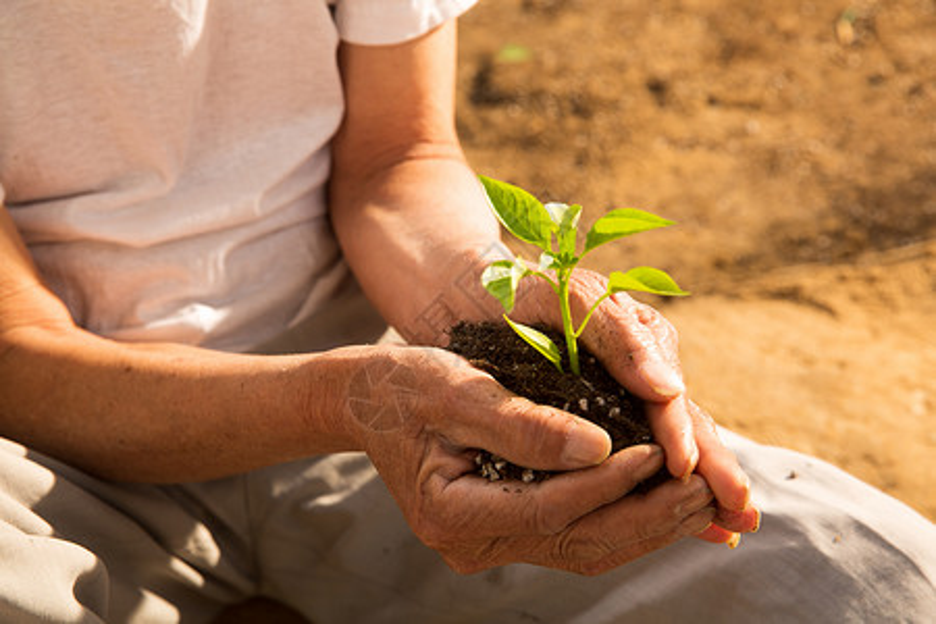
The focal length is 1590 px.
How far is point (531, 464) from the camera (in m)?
0.69
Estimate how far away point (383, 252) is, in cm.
85.1
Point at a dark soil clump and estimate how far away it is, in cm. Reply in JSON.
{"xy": [550, 390], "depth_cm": 72.2}
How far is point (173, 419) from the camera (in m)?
0.79
